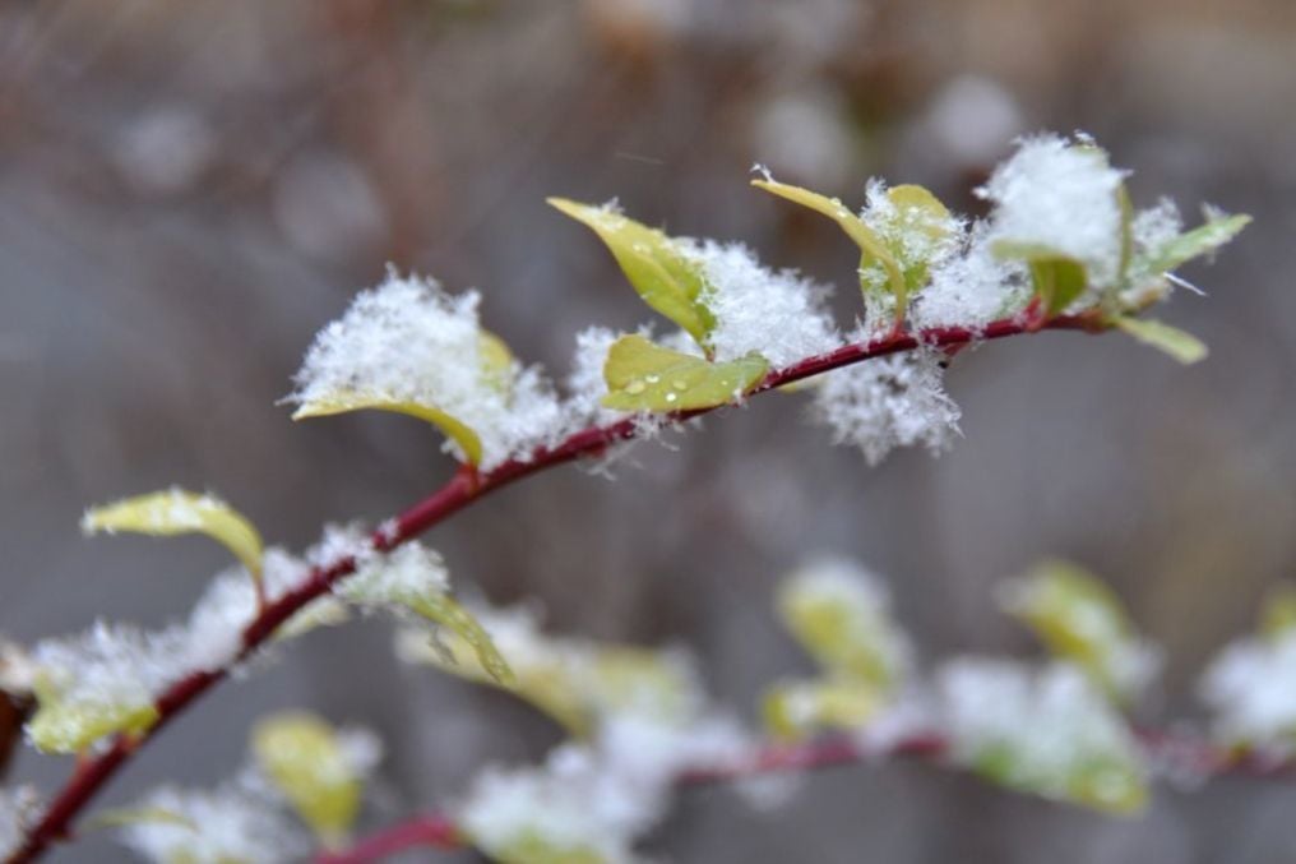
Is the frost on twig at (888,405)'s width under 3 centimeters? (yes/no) Yes
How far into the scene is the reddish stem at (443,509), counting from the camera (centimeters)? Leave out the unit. 17.4
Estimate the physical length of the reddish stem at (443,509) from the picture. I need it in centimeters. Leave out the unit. 10.1
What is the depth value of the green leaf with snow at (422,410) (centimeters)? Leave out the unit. 17.3
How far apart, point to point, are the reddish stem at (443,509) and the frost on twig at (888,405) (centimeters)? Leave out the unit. 3.9
